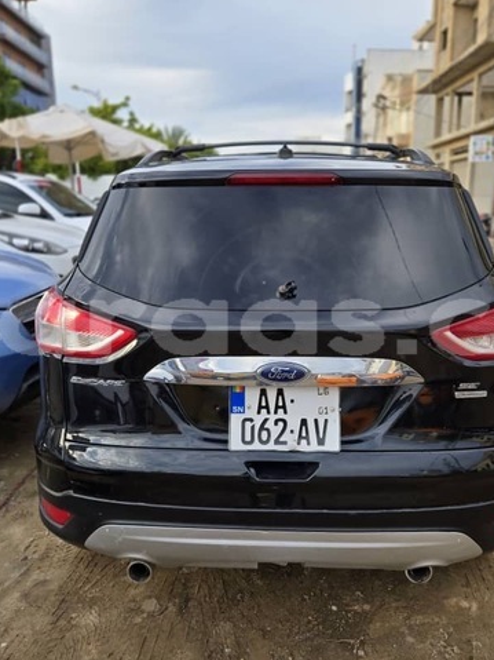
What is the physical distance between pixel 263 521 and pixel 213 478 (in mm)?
203

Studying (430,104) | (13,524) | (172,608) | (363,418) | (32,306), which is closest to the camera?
(363,418)

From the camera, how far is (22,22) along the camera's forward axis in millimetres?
55099

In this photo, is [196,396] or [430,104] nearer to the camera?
[196,396]

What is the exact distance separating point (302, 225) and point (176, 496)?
0.92 metres

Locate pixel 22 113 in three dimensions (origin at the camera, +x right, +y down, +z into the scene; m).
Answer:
(-11.49, -11.08, 31.37)

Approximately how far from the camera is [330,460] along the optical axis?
1.81 m

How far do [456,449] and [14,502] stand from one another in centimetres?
230

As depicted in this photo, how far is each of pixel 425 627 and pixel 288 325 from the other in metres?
1.31

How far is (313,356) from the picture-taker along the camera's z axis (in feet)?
5.83

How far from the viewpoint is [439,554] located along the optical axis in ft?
6.11

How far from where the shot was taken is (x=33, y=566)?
2.61m

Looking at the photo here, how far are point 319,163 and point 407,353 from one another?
765 mm

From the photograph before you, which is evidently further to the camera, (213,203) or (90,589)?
(90,589)

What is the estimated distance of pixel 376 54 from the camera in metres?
60.2

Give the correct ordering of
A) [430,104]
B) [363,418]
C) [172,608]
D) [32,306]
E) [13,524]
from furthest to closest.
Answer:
[430,104]
[32,306]
[13,524]
[172,608]
[363,418]

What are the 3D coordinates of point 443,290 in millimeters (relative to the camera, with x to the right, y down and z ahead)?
(602, -122, 1841)

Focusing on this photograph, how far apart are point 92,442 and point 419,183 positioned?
4.35 feet

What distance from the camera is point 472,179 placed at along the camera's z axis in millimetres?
28678

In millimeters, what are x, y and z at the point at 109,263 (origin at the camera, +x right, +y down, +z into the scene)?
(-444, -214, 1976)

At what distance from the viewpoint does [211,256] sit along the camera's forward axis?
6.28 feet

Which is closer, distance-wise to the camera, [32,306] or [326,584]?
[326,584]

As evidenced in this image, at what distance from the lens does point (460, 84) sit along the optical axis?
3156 centimetres
